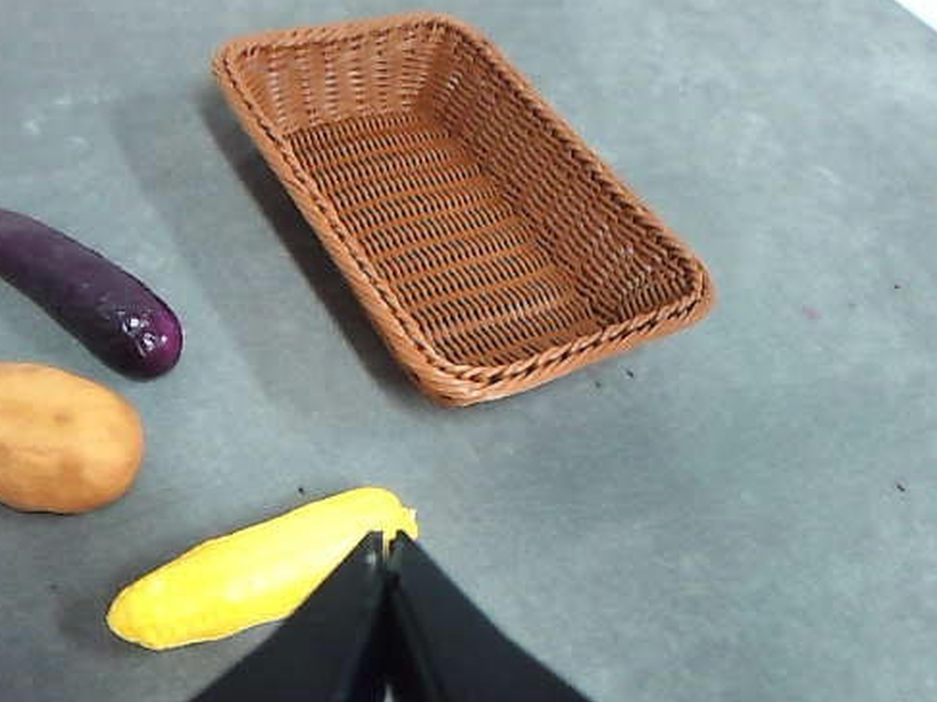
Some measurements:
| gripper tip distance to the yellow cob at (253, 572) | 0.24 m |
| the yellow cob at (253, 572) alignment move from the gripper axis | left by 0.05 m / down by 0.13 m |
